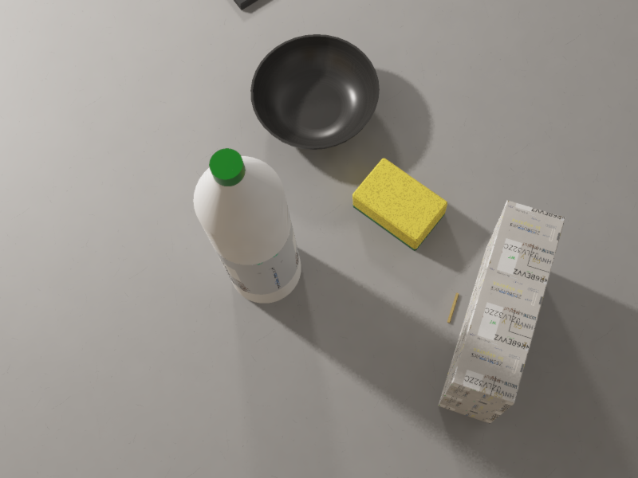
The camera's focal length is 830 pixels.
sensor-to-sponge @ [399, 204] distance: 0.998 metres.
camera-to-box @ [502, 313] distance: 0.823 metres.
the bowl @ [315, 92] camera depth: 1.094 metres.
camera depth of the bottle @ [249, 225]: 0.777 metres.
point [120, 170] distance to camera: 1.075 metres.
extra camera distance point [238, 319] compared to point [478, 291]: 0.157 metres.
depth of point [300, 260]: 1.016 metres.
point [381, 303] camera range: 0.999 metres.
